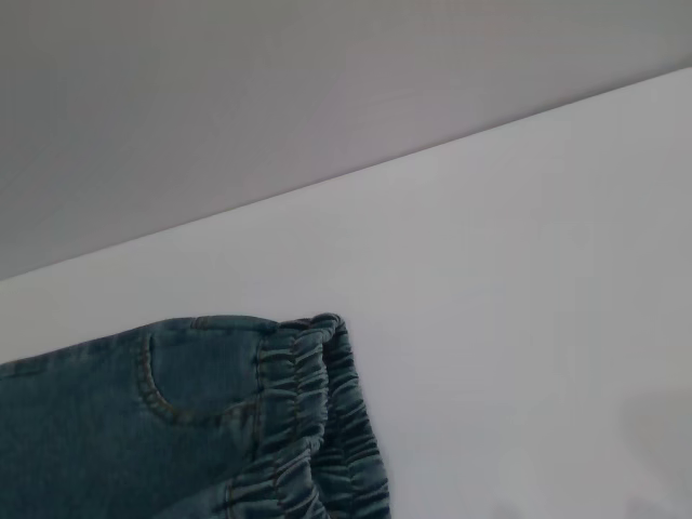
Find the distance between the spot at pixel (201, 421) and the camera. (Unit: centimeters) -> 37.8 centimeters.
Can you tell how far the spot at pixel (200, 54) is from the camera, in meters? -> 0.384 meters.
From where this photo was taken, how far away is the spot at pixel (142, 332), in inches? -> 17.0 inches.
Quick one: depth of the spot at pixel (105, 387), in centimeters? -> 41.1 centimeters.
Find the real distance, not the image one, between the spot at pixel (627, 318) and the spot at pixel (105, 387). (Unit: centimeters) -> 31.2 centimeters.
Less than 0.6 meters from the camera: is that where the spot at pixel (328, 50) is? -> Yes.
